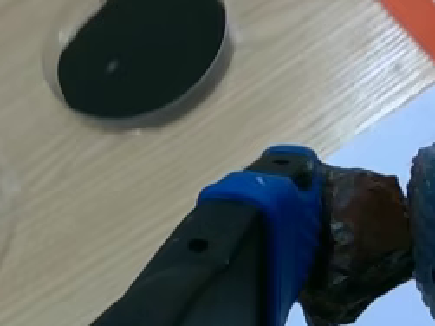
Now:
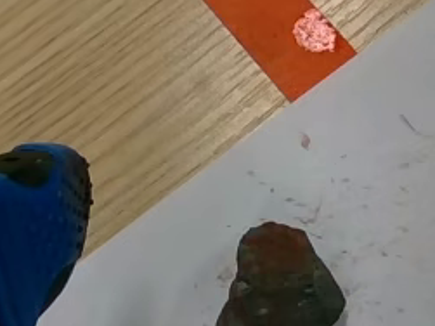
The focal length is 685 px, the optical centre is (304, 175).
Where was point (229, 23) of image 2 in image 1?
[411, 35]
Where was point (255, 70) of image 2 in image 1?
[426, 60]
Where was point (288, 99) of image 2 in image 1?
out of view
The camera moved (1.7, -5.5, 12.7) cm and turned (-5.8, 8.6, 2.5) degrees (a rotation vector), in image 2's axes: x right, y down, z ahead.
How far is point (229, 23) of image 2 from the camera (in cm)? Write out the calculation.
In image 1: (411, 35)
Lens distortion: small
With the camera's turn undone = (411, 35) rotated by (5.8, -8.6, -2.5) degrees = (301, -39)
Shift in x = 301 - 229 = 72 px
Pixels from centre = 301 - 304 = -3 px
Depth = (focal length * move right - pixels from centre * move ahead) / shift = (685 * 1.7 - (-3) * 12.7) / 72 = (1164.5 - (-38.1)) / 72 = 1202.6 / 72 = 16.7 cm
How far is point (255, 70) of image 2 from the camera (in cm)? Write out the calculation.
In image 1: (426, 60)
Lens distortion: small
With the camera's turn undone = (426, 60) rotated by (5.8, -8.6, -2.5) degrees = (317, -14)
Shift in y = -14 - 70 = -84 px
Pixels from centre = -14 - 175 = -189 px
Depth = (focal length * move down - pixels from centre * move ahead) / shift = (685 * (-5.5) - (-189) * 12.7) / (-84) = (-3767.5 - (-2400.3)) / (-84) = -1367.2 / (-84) = 16.3 cm
